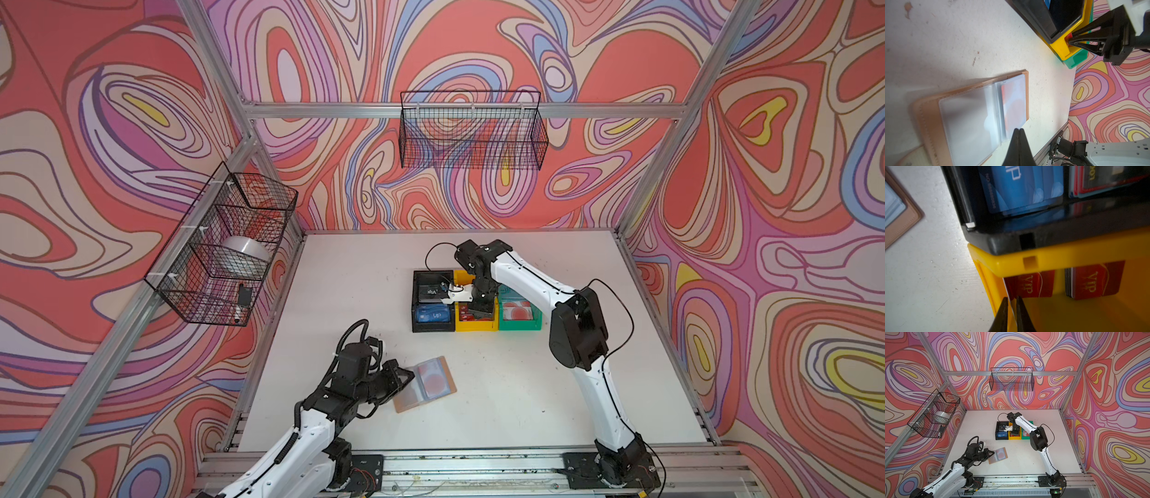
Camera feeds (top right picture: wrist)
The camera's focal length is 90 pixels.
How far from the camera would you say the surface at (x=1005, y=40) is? 13.6 cm
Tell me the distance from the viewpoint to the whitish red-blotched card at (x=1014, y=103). 15.6 cm
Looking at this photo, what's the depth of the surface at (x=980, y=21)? 10.5 cm
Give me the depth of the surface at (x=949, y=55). 8.7 cm
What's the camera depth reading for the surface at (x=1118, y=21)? 16.4 cm
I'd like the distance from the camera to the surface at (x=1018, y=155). 6.3 cm
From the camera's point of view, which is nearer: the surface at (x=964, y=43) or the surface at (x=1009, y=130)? The surface at (x=964, y=43)
